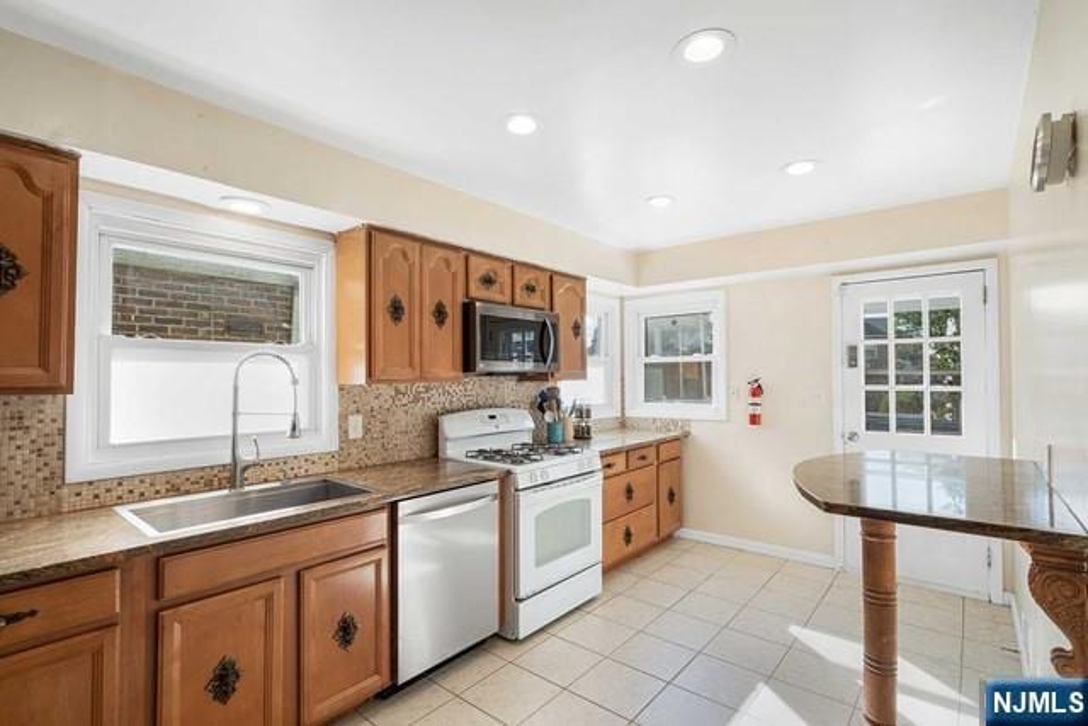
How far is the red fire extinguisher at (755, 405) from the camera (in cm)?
399.6
